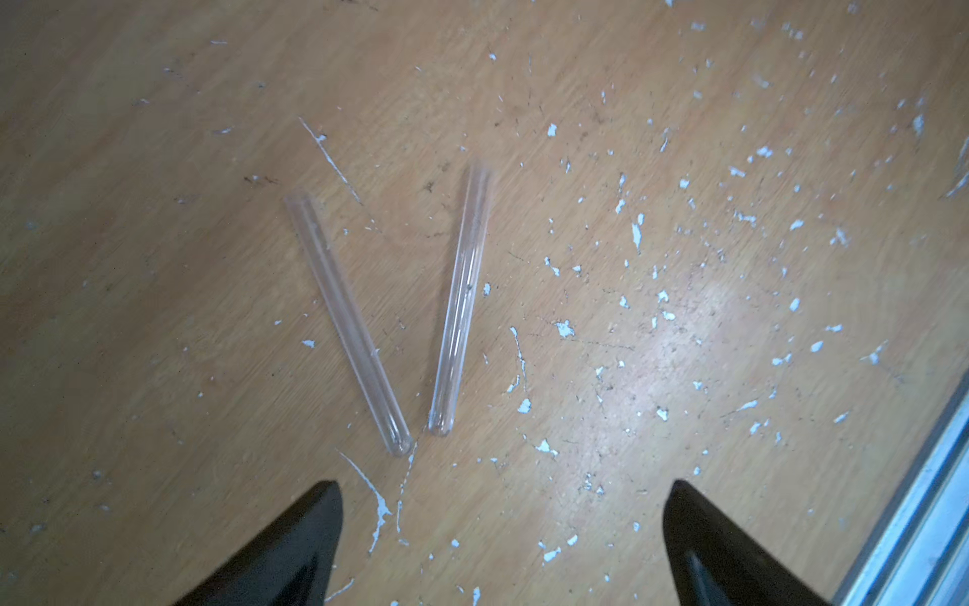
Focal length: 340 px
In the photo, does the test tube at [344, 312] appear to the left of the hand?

yes

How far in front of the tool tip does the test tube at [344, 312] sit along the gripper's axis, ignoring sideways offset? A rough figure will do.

Approximately 11 cm.

